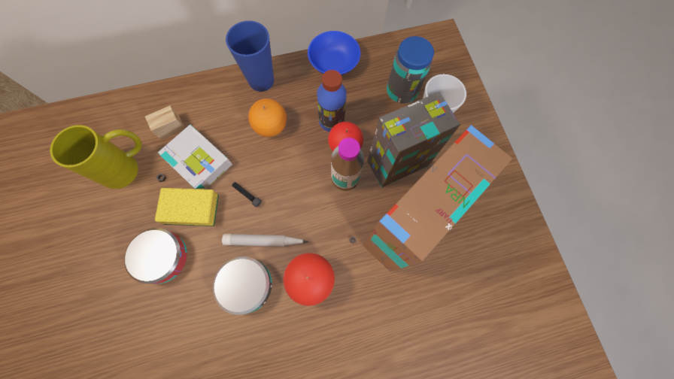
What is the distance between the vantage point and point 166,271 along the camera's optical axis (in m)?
0.508

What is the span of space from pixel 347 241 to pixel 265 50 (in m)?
0.340

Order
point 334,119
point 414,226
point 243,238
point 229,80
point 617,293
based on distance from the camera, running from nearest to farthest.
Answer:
point 414,226 → point 243,238 → point 334,119 → point 229,80 → point 617,293

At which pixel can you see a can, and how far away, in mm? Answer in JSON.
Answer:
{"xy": [241, 286], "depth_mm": 504}

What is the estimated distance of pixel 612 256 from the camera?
1.288 metres

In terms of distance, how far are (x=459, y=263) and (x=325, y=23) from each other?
34.30 inches

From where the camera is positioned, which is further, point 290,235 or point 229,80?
point 229,80

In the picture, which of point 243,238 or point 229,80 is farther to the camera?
point 229,80

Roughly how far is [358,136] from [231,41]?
0.860 ft

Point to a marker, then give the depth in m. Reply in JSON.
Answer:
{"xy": [259, 240], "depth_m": 0.541}

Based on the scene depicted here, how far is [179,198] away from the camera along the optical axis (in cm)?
54.5

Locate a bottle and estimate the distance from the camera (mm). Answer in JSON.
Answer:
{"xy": [331, 100], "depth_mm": 526}

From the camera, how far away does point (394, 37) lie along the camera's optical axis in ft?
2.248

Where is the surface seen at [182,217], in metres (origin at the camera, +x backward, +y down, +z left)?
(-0.536, 0.045, 0.247)

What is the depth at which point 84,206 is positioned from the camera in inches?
22.46

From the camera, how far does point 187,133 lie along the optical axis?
22.90 inches

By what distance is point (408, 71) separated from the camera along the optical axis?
547mm

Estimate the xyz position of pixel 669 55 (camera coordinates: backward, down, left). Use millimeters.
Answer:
(-1568, -629, -1555)

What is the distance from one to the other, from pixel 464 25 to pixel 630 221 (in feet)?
3.600

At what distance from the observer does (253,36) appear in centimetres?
57.6
